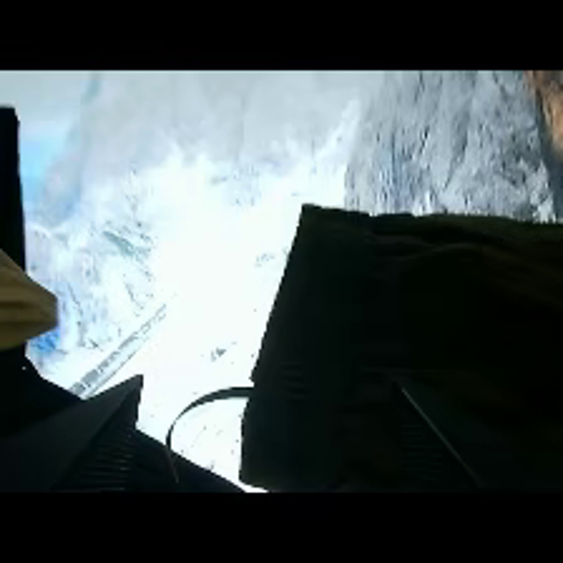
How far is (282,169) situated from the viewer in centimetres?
43.0

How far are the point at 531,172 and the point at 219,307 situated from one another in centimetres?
23.3

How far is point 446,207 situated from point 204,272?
172 millimetres

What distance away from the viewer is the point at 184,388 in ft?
1.330

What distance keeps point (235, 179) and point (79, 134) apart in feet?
0.415

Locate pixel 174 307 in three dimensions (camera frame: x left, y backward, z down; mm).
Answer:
(61, -418, 11)

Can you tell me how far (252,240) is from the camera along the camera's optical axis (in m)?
0.421

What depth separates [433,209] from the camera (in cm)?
41.5

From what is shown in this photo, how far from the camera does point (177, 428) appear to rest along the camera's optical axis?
1.312ft

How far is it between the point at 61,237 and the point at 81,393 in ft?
0.376

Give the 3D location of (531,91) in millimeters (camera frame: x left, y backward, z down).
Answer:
(-189, -425, -141)

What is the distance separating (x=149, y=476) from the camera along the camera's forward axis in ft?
1.275

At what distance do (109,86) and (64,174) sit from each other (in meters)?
0.076

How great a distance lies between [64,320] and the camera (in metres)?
0.424

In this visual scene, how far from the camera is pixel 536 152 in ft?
1.364

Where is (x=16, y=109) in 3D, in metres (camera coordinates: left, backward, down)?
(0.190, -0.465, -0.141)

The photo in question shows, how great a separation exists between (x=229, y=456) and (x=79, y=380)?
0.115 m

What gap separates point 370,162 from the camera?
424mm
